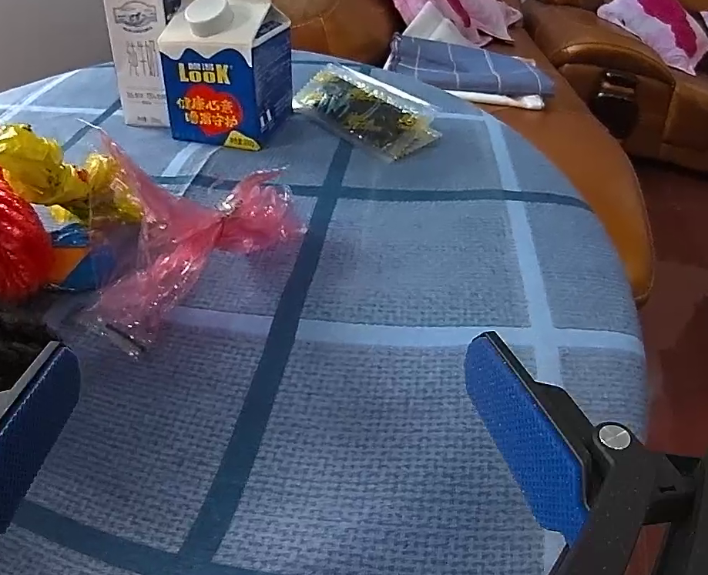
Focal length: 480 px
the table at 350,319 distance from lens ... 197 millimetres
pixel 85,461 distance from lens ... 138 millimetres
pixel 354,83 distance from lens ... 336 millimetres
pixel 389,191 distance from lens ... 269 millimetres
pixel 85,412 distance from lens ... 152 millimetres
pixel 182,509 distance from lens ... 131 millimetres
